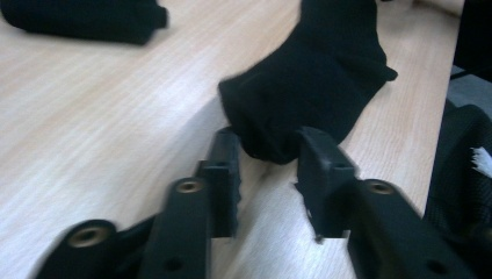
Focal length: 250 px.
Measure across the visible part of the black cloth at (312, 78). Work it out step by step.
Physical size ~ 7.8 cm
Opposite edges: (280, 46), (355, 121)
Size in the image = sqrt((355 - 280)**2 + (121 - 46)**2) = 106 px
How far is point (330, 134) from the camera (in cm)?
15.4
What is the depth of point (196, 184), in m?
0.071
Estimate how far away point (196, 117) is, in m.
0.150
